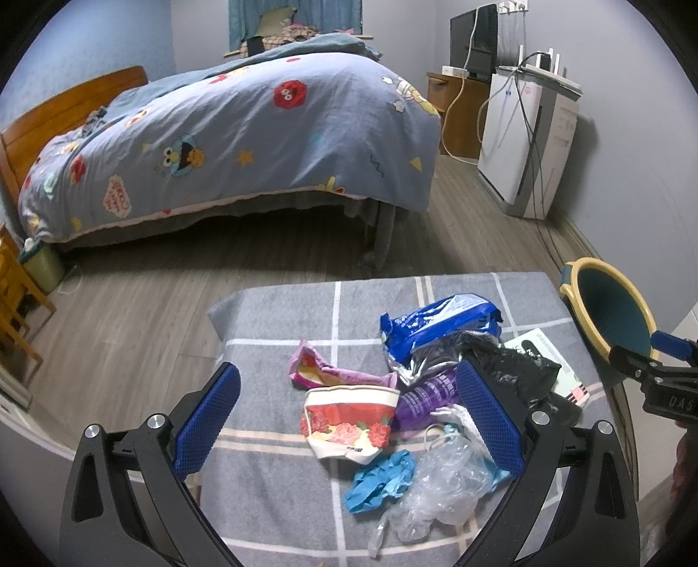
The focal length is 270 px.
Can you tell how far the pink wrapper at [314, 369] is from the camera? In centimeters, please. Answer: The camera is 27.8 centimeters from the pink wrapper at [314, 369].
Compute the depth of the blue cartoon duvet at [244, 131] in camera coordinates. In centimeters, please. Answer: 52.4 centimeters from the camera.
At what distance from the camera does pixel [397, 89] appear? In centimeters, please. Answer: The camera is 48.4 centimeters from pixel [397, 89].
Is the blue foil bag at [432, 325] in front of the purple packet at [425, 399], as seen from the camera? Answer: No
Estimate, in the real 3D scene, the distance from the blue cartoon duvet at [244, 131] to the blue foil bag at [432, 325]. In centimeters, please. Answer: Looks like 58.6 centimeters.
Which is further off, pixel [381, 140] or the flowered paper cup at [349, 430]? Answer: Pixel [381, 140].
